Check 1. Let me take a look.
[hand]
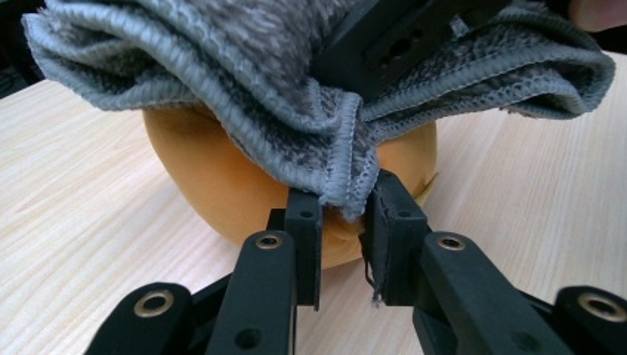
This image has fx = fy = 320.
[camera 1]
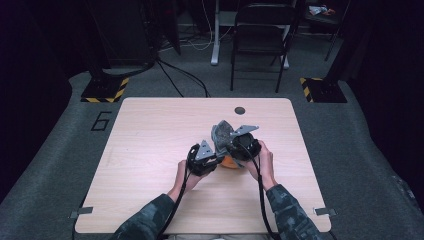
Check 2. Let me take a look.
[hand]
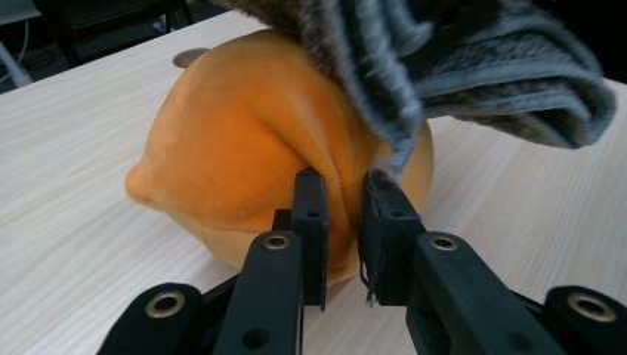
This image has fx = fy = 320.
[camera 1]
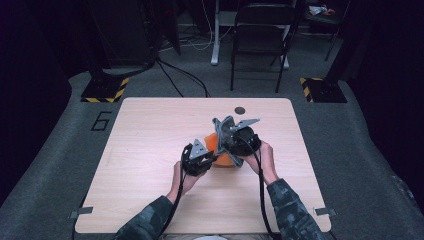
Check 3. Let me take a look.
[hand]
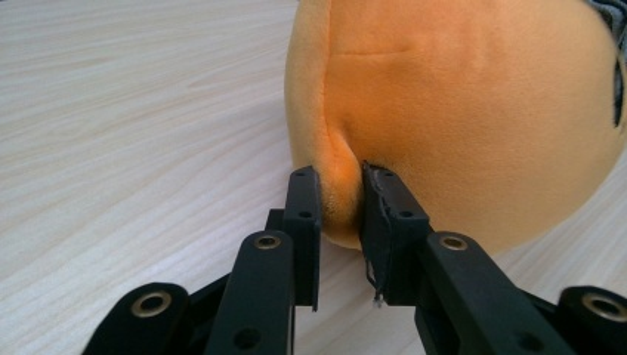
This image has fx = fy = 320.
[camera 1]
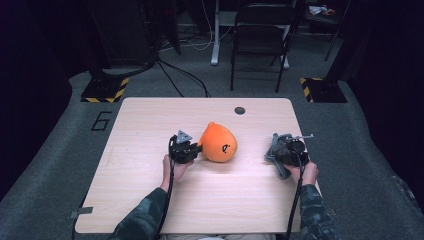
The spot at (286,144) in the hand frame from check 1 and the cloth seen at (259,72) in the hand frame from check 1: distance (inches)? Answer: I get 0.9in.
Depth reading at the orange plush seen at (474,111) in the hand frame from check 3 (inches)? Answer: The depth is 4.4in.
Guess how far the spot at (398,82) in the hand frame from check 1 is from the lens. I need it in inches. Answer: Maybe 4.0in.
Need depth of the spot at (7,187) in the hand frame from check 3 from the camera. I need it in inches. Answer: The camera is 6.3in from the spot at (7,187) in the hand frame from check 3.
